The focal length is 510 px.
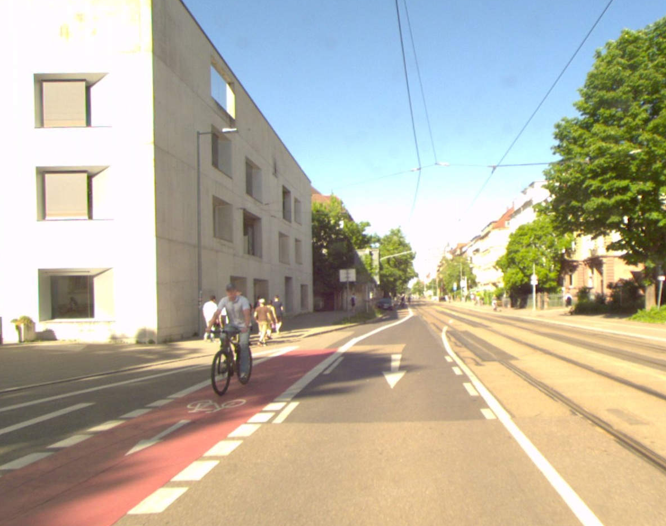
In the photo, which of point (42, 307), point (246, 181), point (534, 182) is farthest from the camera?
point (534, 182)

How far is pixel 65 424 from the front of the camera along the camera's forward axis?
7.77 meters

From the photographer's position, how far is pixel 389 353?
14.6 metres

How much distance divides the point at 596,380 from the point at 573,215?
71.4 feet

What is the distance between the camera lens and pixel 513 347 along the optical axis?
14282mm

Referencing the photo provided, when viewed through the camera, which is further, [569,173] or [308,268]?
[308,268]

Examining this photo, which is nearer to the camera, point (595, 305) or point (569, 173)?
point (569, 173)

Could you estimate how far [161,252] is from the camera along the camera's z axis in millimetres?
19782

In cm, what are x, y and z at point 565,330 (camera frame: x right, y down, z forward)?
(968, 274, 1978)

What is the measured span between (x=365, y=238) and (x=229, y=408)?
47.0 meters

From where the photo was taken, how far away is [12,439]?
710 centimetres

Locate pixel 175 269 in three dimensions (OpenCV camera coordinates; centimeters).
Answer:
(-573, 33, 2077)

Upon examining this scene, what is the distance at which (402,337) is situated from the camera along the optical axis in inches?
779

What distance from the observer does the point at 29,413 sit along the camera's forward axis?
8.78 meters

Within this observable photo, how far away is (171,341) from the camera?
19985 mm

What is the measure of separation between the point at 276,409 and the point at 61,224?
15.1 m

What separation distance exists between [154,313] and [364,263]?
2326cm

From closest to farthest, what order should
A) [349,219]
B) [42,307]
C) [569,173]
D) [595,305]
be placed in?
[42,307]
[569,173]
[595,305]
[349,219]

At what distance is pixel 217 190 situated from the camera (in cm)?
2555

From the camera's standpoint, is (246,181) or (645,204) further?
(246,181)

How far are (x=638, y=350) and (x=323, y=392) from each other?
8882 mm

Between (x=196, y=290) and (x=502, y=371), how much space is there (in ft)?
50.8

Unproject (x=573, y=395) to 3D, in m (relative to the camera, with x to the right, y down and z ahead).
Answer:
(3.75, 2.05, 7.36)
